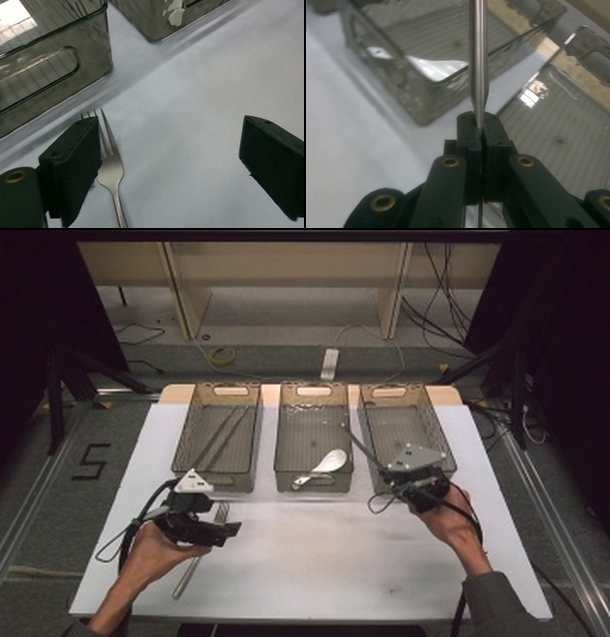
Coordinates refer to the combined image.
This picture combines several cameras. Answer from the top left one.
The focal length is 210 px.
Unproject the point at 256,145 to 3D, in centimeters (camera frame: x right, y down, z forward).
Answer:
(4.5, 1.3, 8.8)

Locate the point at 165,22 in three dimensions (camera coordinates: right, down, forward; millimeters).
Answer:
(13, -91, 205)

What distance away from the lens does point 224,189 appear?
6.74 inches

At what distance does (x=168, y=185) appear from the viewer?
0.169 meters

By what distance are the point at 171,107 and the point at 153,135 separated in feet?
0.108

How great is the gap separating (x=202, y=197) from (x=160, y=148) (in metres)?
0.053

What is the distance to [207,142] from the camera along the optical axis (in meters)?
0.186

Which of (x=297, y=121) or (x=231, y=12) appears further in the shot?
(x=231, y=12)

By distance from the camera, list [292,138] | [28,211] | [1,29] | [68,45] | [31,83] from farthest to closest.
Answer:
[1,29]
[31,83]
[68,45]
[292,138]
[28,211]

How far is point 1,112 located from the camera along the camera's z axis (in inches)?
5.90

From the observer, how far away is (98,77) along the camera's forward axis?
0.648 ft

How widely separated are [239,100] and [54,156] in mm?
185

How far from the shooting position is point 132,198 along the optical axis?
0.163 metres

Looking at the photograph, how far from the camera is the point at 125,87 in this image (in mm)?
202

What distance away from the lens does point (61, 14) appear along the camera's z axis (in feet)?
0.755

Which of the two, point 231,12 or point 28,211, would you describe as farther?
point 231,12

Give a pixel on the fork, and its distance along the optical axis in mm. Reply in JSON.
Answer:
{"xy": [112, 173], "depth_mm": 169}

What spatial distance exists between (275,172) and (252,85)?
157 mm
